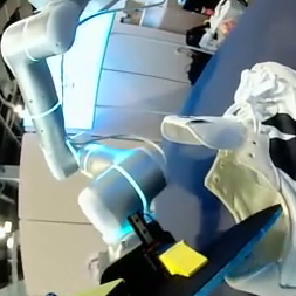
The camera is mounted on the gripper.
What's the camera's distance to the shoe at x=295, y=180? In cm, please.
17
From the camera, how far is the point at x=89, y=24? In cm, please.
193
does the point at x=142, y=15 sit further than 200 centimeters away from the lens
Yes.
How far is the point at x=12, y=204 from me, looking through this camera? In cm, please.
680
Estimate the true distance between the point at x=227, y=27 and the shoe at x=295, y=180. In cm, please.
239
